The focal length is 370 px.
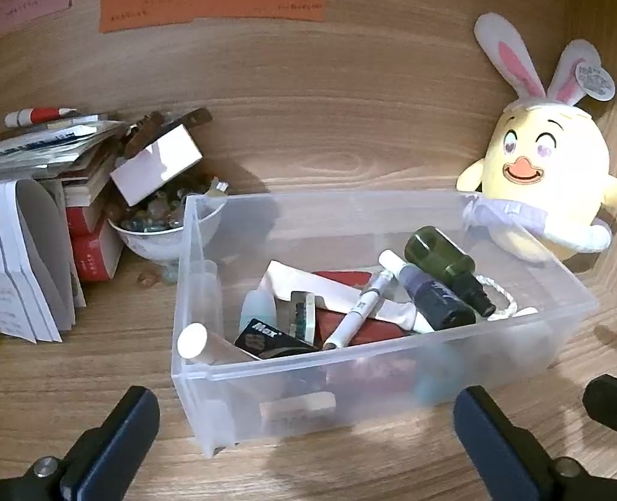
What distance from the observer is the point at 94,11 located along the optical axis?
0.24 metres

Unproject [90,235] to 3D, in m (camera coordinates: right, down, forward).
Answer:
(-0.174, -0.015, 0.255)

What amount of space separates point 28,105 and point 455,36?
0.45 meters

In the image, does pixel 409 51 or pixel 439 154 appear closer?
pixel 409 51

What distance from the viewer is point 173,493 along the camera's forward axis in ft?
0.50

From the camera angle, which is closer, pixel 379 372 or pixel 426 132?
pixel 379 372

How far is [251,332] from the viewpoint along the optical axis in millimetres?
219

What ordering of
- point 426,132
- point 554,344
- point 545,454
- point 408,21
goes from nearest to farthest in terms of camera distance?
point 545,454
point 554,344
point 408,21
point 426,132

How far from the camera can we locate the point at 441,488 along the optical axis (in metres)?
0.16

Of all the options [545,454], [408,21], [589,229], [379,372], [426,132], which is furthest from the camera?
[426,132]

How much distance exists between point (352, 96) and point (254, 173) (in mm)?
129

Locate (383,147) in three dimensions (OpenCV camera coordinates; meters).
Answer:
(0.082, -0.116, 0.390)

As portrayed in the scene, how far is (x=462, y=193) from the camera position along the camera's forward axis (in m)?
0.32

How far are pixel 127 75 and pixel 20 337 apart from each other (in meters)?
0.25

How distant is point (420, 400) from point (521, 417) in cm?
8.0

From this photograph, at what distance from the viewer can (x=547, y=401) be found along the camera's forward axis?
0.678 ft

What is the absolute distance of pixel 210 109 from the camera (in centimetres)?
32.7

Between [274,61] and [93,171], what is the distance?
0.631ft

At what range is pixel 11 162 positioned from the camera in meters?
0.18

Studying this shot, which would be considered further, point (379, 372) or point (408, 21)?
point (408, 21)

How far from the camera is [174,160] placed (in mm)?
274

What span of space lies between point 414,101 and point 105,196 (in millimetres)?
323

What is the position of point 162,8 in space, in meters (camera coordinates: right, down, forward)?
(-0.131, -0.225, 0.261)
